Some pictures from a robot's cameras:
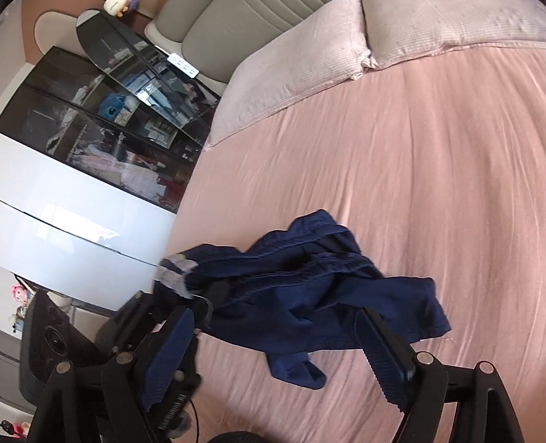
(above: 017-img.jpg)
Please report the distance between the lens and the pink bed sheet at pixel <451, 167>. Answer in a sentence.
The pink bed sheet at pixel <451, 167> has a depth from the camera of 0.229 m.
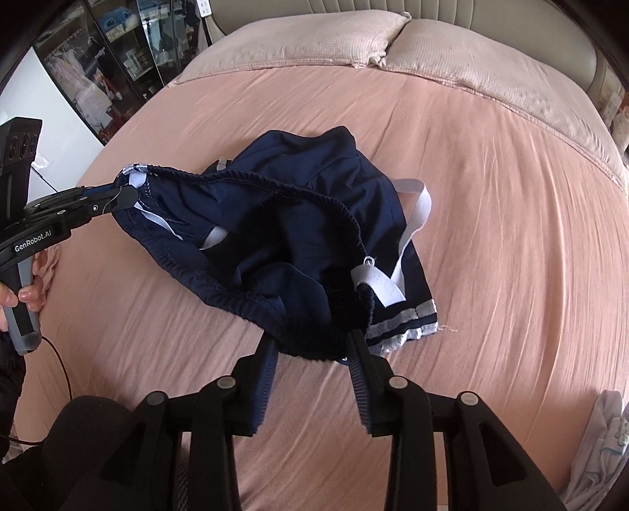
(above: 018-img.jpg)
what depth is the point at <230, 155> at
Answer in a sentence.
In this image, the depth of the point at <230, 155> is roughly 0.296 m.
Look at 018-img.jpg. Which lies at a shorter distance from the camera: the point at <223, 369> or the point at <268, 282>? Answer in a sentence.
From the camera's viewpoint, the closer of the point at <223, 369> and the point at <268, 282> is the point at <268, 282>.
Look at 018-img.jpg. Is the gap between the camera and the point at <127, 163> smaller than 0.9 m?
Yep
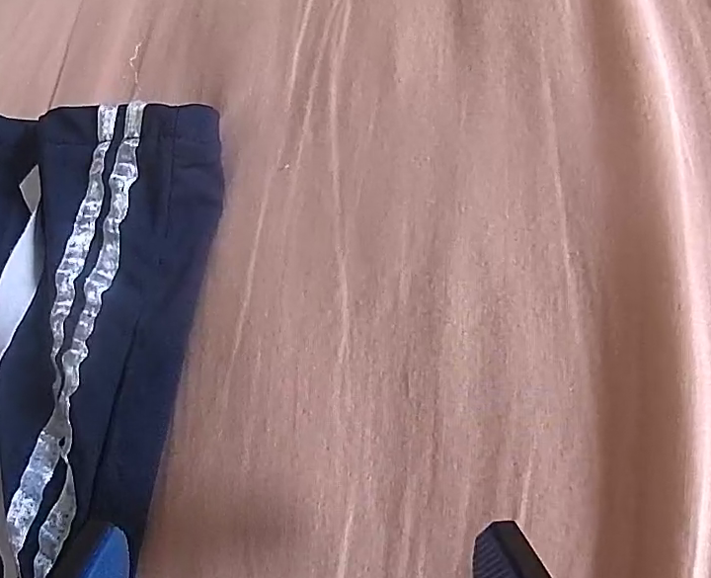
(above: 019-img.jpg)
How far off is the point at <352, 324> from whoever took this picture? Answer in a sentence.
Along the camera's viewing axis, the point at <352, 324> is 0.171 m out.
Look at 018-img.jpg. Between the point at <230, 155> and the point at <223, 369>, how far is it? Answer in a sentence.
Going straight from the point at <223, 369> to the point at <230, 155> covers 0.273 m.
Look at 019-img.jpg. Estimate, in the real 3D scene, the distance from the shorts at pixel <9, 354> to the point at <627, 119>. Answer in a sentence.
The actual distance between the shorts at pixel <9, 354> and the point at <627, 119> is close to 0.224 m.
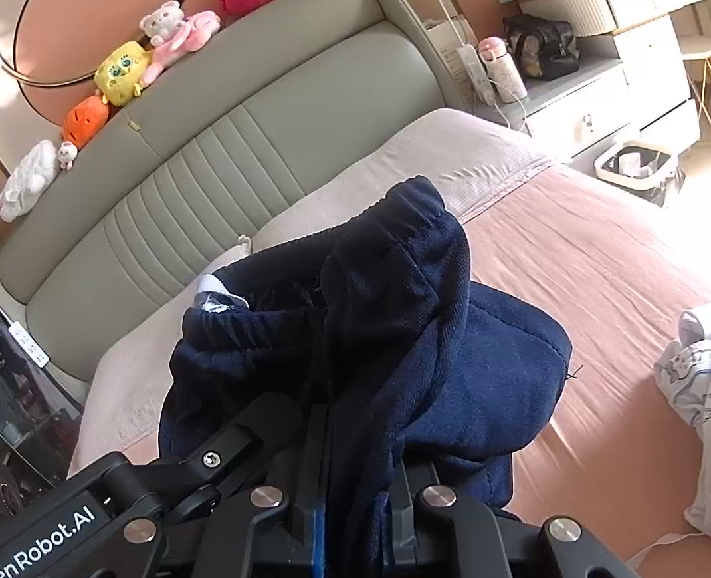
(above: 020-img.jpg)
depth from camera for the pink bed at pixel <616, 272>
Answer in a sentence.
The estimated depth of the pink bed at pixel <616, 272> from the camera is 0.463 m.
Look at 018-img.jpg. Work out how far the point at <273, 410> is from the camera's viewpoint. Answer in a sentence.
Seen from the camera, the point at <273, 410> lies at a depth of 0.177 m.
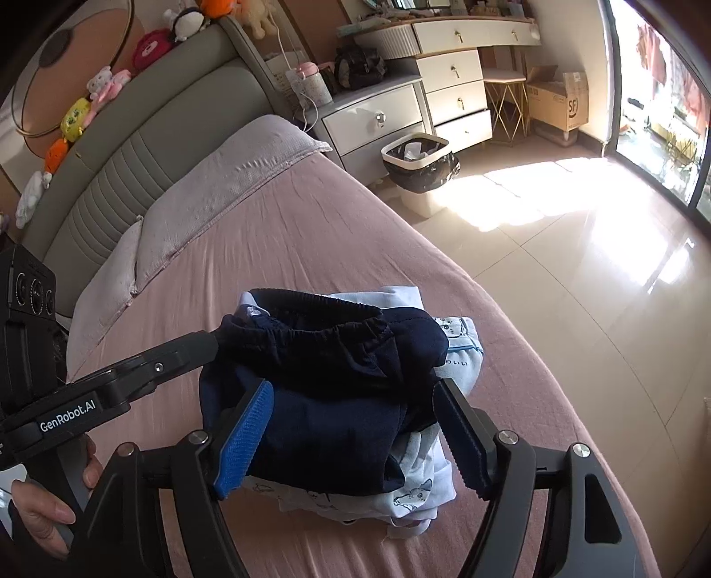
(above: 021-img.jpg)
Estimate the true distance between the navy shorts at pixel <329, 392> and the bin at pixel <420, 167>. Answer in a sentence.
distance from the navy shorts at pixel <329, 392> to the bin at pixel <420, 167> is roughly 0.819 m
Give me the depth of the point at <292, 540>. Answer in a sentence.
Seen from the camera, the point at <292, 540> lies at a depth of 0.218 m.
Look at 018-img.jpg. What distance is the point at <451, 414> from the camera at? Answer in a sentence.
The distance between the lens and the point at <451, 414> is 0.063 m.
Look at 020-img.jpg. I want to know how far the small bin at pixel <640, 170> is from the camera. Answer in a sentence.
Relative to the camera, the small bin at pixel <640, 170> sits at a depth of 0.879 m.
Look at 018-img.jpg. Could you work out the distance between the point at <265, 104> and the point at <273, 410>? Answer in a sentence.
Measured point to point, the point at <265, 104> and the point at <273, 410> are 0.441 m apart.
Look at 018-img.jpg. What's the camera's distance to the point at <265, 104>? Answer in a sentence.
The estimated depth of the point at <265, 104> from the camera is 0.341 m.
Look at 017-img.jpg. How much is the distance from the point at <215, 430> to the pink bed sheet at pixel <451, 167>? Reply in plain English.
Straight-line distance, the point at <215, 430> to the pink bed sheet at pixel <451, 167>: 0.580 m.
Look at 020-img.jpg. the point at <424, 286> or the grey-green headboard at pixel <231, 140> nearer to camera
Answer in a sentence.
Looking at the point at <424, 286> and the grey-green headboard at pixel <231, 140>, the camera sits closer to the point at <424, 286>.
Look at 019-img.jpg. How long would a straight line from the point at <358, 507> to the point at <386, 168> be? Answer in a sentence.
Measured in 3D, the distance from the point at <358, 507> to the point at <386, 168> is 0.099 m.
